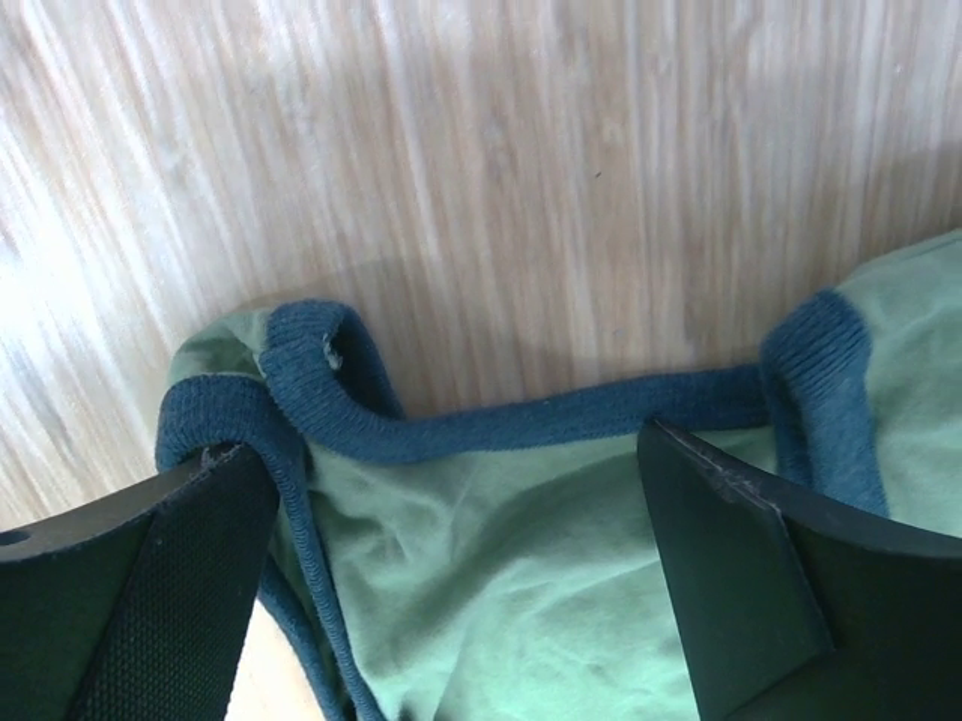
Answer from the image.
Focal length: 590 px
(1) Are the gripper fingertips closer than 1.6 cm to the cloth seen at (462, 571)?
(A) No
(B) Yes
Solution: (A) No
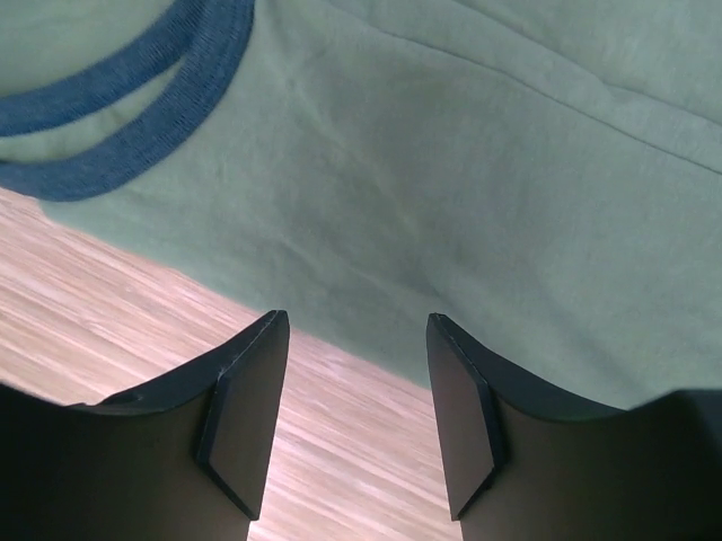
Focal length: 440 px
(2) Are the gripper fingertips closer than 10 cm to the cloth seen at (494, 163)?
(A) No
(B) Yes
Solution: (B) Yes
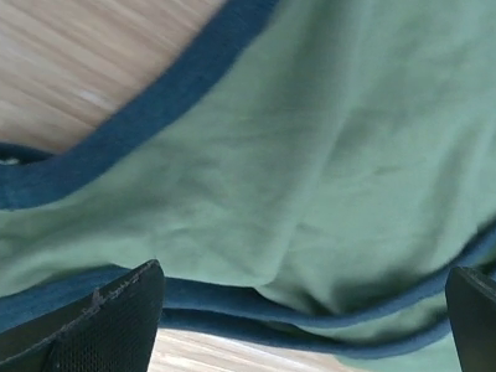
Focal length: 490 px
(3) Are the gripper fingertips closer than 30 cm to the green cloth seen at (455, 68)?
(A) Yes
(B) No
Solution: (A) Yes
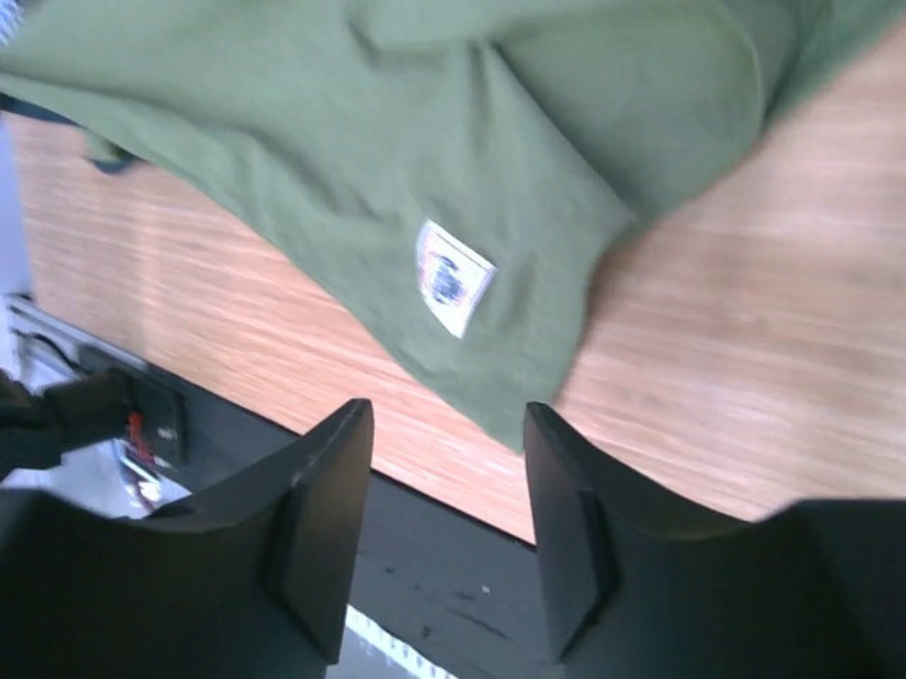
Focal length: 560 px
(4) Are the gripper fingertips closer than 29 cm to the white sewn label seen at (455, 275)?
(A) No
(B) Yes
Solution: (B) Yes
